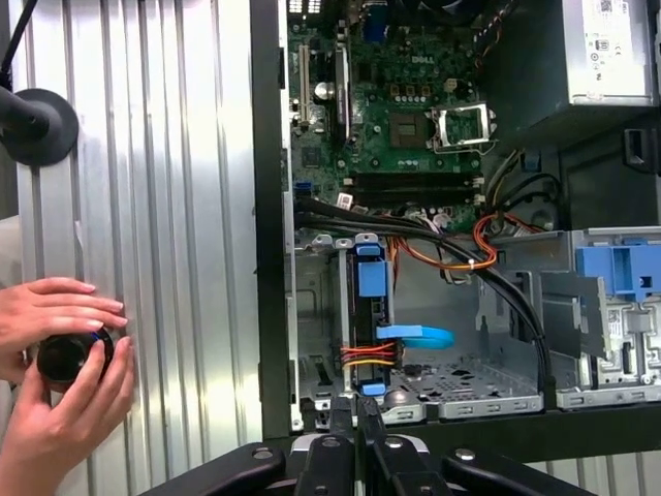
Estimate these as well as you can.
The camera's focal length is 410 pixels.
Checking: how far is the surface at (467,361) from the metal drive cage located at (485,391)? (in metres) Reply in plain English. Answer: Around 0.090 metres.
Give the 3D distance separating the spot located at (371,323) and the surface at (646,357). (in metres) Reply in plain English. Answer: That's roughly 0.235 metres.
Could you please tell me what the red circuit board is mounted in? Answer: The circuit board is actually green, and it is mounted in an open computer case.
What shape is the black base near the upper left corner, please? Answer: It is round, like a disc.
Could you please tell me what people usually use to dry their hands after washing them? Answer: A towel
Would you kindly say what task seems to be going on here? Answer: Someone seems to be working on an opened desktop computer, perhaps taking it apart or putting it together with a robot gripper.
